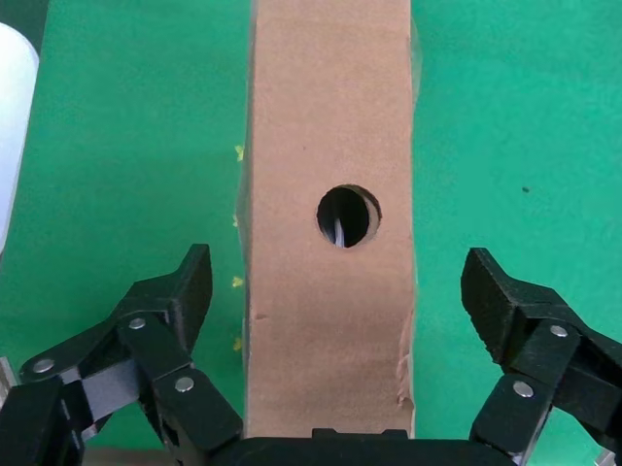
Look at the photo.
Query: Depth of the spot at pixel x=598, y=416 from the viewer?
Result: 9.8 centimeters
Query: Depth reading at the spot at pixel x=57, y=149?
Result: 39.4 centimeters
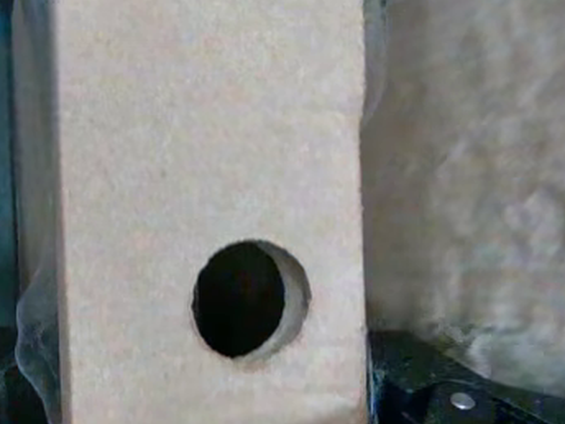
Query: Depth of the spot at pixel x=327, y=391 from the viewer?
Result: 11.8 centimeters
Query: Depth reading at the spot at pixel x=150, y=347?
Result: 10.6 centimeters
